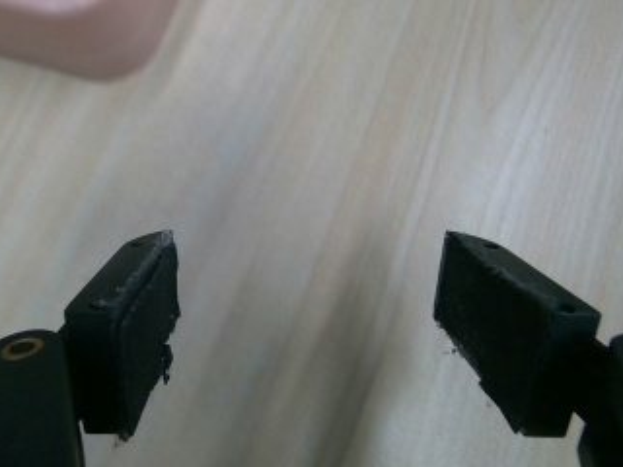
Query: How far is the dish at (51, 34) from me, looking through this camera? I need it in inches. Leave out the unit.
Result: 4.8
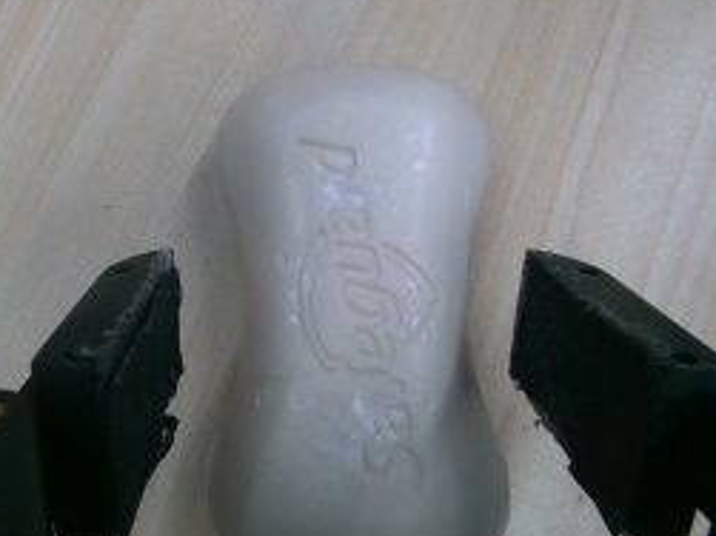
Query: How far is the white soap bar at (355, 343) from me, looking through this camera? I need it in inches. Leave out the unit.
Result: 3.9
